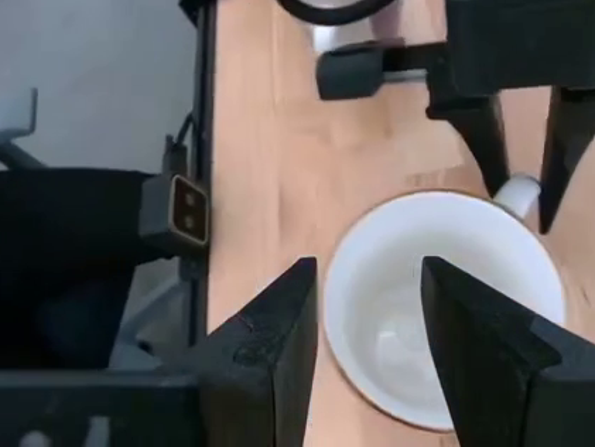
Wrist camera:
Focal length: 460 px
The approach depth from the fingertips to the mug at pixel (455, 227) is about 7.6cm.
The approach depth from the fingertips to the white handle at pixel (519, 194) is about 9.9cm.
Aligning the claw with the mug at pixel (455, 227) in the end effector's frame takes 4.1cm to the right and 2.3cm down.
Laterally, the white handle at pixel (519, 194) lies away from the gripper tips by 7.5cm to the right.
